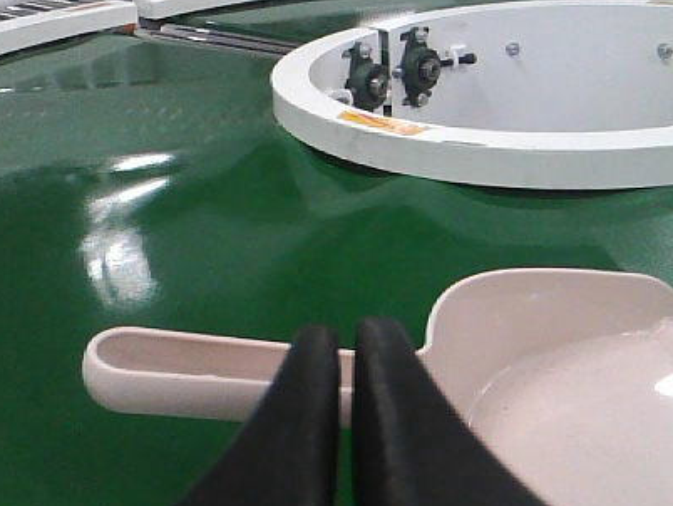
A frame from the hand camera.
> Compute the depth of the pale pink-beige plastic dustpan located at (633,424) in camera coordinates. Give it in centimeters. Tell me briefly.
37.7 cm.
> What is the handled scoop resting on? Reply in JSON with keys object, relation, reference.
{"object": "scoop", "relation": "on", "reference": "green surface"}
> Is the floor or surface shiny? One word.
Yes
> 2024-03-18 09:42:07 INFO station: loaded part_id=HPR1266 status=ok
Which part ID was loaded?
HPR1266
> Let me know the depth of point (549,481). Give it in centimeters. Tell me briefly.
Maybe 35.0 cm.
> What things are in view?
A scoop, gripper fingers, a white ring, a green surface
